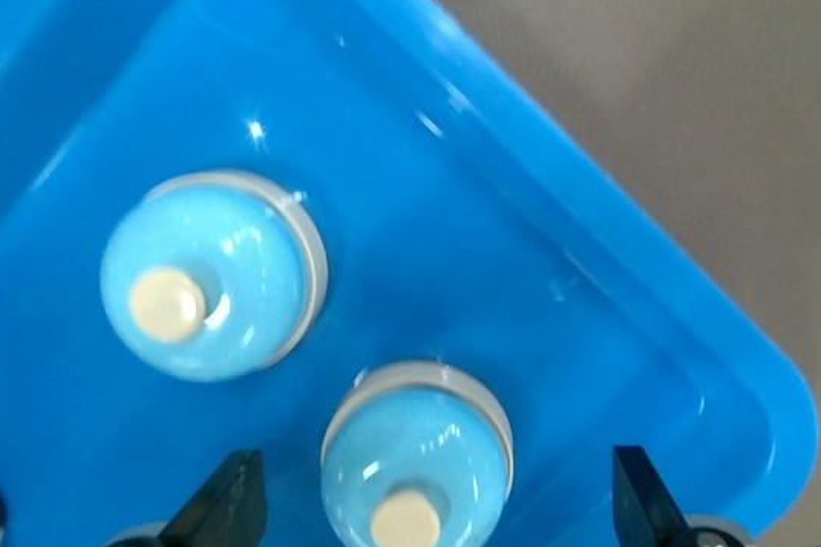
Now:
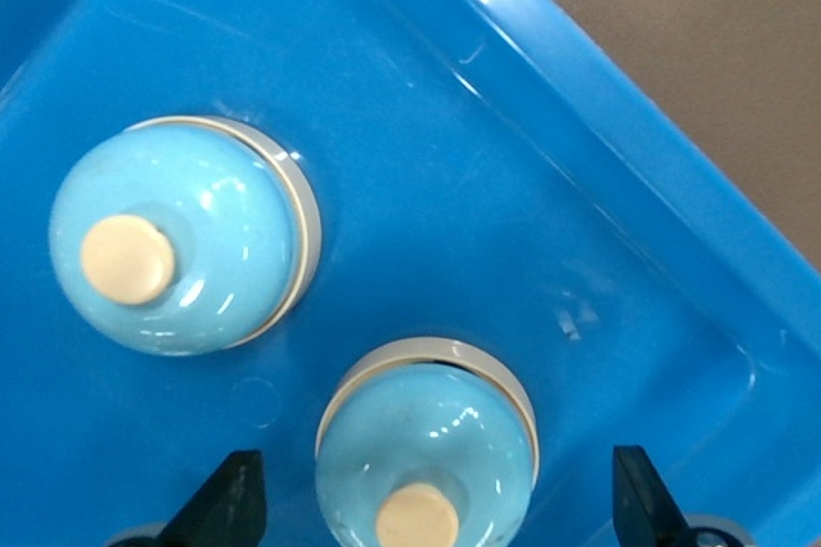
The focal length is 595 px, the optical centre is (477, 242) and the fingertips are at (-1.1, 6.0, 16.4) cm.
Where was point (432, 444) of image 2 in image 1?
[420, 457]
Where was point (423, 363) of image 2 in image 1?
[415, 388]
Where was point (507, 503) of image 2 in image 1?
[483, 508]
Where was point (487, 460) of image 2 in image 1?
[467, 472]
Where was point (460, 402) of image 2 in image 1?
[445, 422]
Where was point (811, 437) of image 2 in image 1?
[748, 450]
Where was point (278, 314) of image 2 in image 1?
[291, 343]
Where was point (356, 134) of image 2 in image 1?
[354, 180]
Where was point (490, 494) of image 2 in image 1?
[469, 500]
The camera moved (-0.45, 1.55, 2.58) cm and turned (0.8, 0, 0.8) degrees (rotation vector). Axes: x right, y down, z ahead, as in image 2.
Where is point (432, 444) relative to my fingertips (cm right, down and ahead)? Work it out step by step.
In image 1: (420, 457)
Lens distortion: small
Corrected for the turn = (420, 457) rotated by (-0.8, 0, -0.8) degrees = (423, 467)
Parallax in y = 467 - 444 = 23 px
Pixels from centre = 467 - 242 = 225 px
Depth = (focal length * move down - pixels from centre * move ahead) / parallax = (595 * 1.55 - 225 * 2.58) / 23 = (922.25 - 580.5) / 23 = 341.75 / 23 = 14.9 cm
Right of the camera = (x - centre x) * depth / focal length = (432 - 477) * 14.9 / 595 = -1.1 cm
Down from the camera = (y - centre y) * depth / focal length = (444 - 242) * 14.9 / 595 = 5.1 cm
From the fingertips = (right, down, depth) - fingertips = (-1.1, 5.1, 14.9) - (-1.1, 6.0, 16.4) = (0.0, -0.9, -1.5) cm
If I closed now, would that point be between the fingertips? maybe
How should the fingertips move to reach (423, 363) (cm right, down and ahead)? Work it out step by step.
In image 1: (415, 388)
Lens distortion: small
Corrected for the turn = (415, 388) rotated by (-0.8, 0, -0.8) degrees = (417, 398)
Parallax in y = 398 - 363 = 35 px
Pixels from centre = 398 - 242 = 156 px
Depth = (focal length * move down - pixels from centre * move ahead) / parallax = (595 * 1.55 - 156 * 2.58) / 35 = (922.25 - 402.48) / 35 = 519.77 / 35 = 14.9 cm
Right of the camera = (x - centre x) * depth / focal length = (423 - 477) * 14.9 / 595 = -1.4 cm
Down from the camera = (y - centre y) * depth / focal length = (363 - 242) * 14.9 / 595 = 3.0 cm
From the fingertips = (right, down, depth) - fingertips = (-1.4, 3.0, 14.9) - (-1.1, 6.0, 16.4) = (-0.3, -3.0, -1.5) cm
If I closed now, would that point be between the fingertips? no
